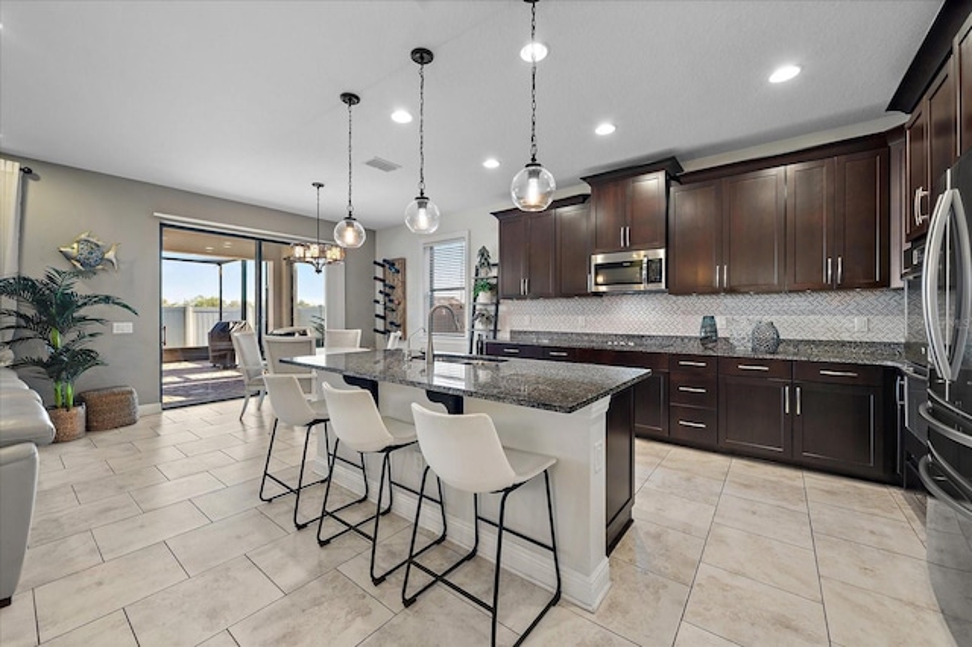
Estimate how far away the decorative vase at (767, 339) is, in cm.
357.2
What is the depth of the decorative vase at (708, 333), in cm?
403.1
